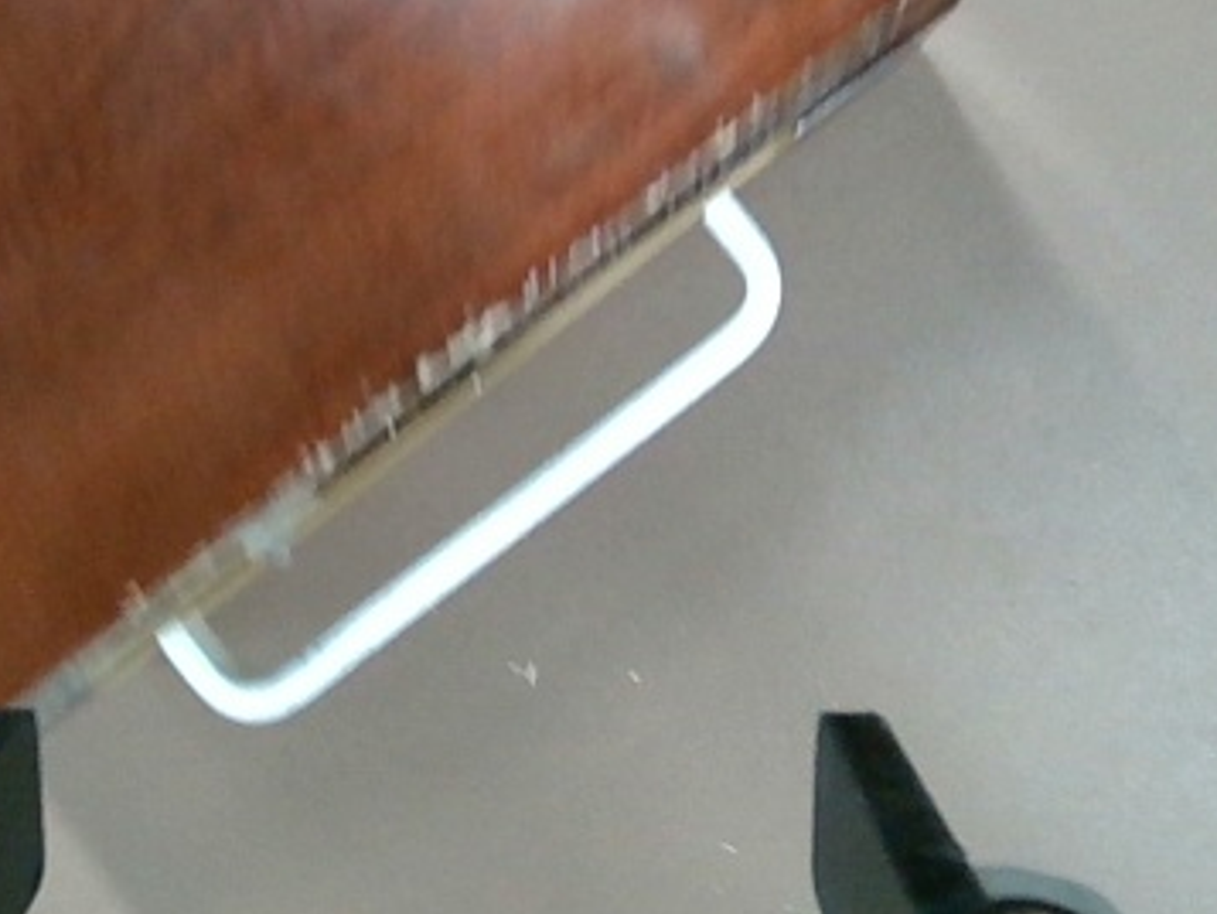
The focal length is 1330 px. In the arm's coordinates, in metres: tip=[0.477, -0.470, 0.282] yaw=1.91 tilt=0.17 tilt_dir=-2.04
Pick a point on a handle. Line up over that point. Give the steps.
Handle: pixel (530, 496)
Spot straight below the gripper: (582, 490)
Offset right in the image ~ -0.001 m
Offset up in the image ~ 0.017 m
Image right, in the arm's axes = (cos(yaw), sin(yaw)) = (cos(1.91), sin(1.91)) = (-0.333, 0.943)
Image up, in the arm's axes = (-sin(yaw), cos(yaw)) = (-0.943, -0.333)
Move = offset right * image right + offset up * image up = -0.001 * (-0.333, 0.943) + 0.017 * (-0.943, -0.333) = (-0.016, -0.007) m
Goal = tip + move = (0.477, -0.470) + (-0.016, -0.007) = (0.461, -0.477) m
Length of the move = sqrt((-0.016)**2 + (-0.007)**2) = 0.017 m
Lined up before moving (within 0.02 m)? 0.017 < 0.02, so yes
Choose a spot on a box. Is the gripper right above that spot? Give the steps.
Box: pixel (90, 28)
Spot straight below the gripper: (582, 490)
Offset right in the image ~ -0.077 m
Offset up in the image ~ 0.114 m
Image right, in the arm's axes = (cos(yaw), sin(yaw)) = (cos(1.91), sin(1.91)) = (-0.333, 0.943)
Image up, in the arm's axes = (-sin(yaw), cos(yaw)) = (-0.943, -0.333)
Move = offset right * image right + offset up * image up = -0.077 * (-0.333, 0.943) + 0.114 * (-0.943, -0.333) = (-0.082, -0.111) m
Goal = tip + move = (0.477, -0.470) + (-0.082, -0.111) = (0.395, -0.581) m
Length of the move = sqrt((-0.082)**2 + (-0.111)**2) = 0.138 m
Lined up (within 0.02 m)? 0.138 >= 0.02, so no
